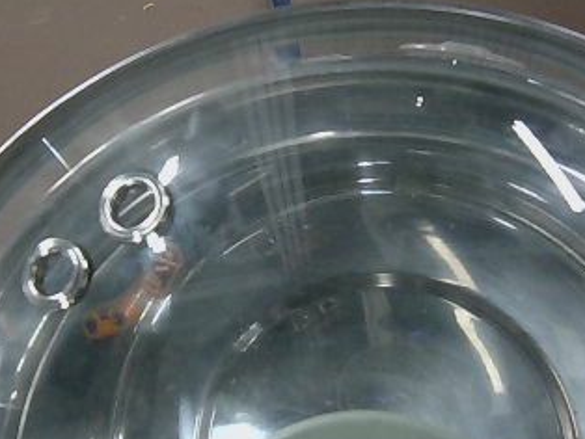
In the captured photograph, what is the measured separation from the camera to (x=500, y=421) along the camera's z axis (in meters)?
0.26

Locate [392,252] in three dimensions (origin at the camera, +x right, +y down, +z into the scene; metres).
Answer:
(0.029, 0.009, 0.247)

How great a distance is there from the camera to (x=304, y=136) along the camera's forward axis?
22.4 centimetres

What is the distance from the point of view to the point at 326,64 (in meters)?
0.21

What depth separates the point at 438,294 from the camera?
250 millimetres

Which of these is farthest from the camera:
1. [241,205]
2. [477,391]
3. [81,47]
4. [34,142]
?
[81,47]

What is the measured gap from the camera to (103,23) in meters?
0.37

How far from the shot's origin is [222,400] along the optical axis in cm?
25.6

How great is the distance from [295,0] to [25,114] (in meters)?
0.12

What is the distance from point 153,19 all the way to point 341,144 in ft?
0.55

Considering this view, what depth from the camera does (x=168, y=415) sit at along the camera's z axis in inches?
9.84

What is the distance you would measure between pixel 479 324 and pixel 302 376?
55 millimetres

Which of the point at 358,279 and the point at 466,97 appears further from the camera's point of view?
the point at 358,279

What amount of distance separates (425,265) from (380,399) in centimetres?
4.4

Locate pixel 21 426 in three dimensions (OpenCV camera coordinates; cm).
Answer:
(-7.0, 5.4, 22.2)

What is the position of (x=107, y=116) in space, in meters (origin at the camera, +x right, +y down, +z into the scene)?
(-0.045, -0.025, 0.213)

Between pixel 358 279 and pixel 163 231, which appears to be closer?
pixel 163 231

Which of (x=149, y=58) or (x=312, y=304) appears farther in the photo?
(x=312, y=304)

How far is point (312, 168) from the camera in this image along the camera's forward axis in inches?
9.03

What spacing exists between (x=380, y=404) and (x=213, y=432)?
0.168ft

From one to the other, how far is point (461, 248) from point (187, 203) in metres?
0.08

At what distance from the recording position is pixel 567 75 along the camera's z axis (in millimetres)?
197

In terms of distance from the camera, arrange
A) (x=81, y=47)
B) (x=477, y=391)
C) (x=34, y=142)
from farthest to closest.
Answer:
(x=81, y=47), (x=477, y=391), (x=34, y=142)
